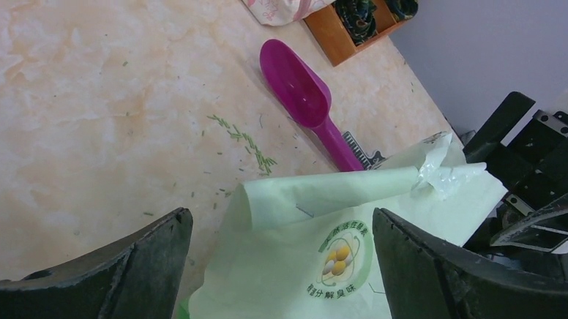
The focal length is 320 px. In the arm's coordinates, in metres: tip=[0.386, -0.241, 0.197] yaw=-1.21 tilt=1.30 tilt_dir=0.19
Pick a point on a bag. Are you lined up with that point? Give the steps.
Bag: at (290, 296)
Where the gripper would land if lowered straight down: (281, 216)
Offset right in the picture ≈ 0.015 m
Offset up in the picture ≈ -0.036 m
Picture right, in the arm's axes = (cos(yaw), sin(yaw)) = (cos(-1.21), sin(-1.21)) = (0.353, -0.936)
Picture up, in the arm's axes = (-sin(yaw), cos(yaw)) = (0.936, 0.353)
Move = offset right × picture right + offset up × picture up = 0.015 × (0.353, -0.936) + (-0.036) × (0.936, 0.353) = (-0.028, -0.027) m
New position = tip + move = (0.386, -0.241) + (-0.028, -0.027) = (0.358, -0.268) m
Distance to move = √((-0.028)² + (-0.027)²) = 0.039 m
Lined up (within 0.02 m)? 0.039 ≥ 0.02, so no
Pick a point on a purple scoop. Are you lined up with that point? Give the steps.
Purple scoop: at (300, 89)
Where the gripper would land if lowered straight down: (281, 216)
Offset right in the picture ≈ 0.115 m
Offset up in the picture ≈ 0.214 m
Picture right, in the arm's axes = (cos(yaw), sin(yaw)) = (cos(-1.21), sin(-1.21)) = (0.353, -0.936)
Picture up, in the arm's axes = (-sin(yaw), cos(yaw)) = (0.936, 0.353)
Move = offset right × picture right + offset up × picture up = 0.115 × (0.353, -0.936) + 0.214 × (0.936, 0.353) = (0.241, -0.032) m
New position = tip + move = (0.386, -0.241) + (0.241, -0.032) = (0.627, -0.273) m
Distance to move = √(0.241² + (-0.032)²) = 0.243 m
Lined up (within 0.02 m)? 0.243 ≥ 0.02, so no
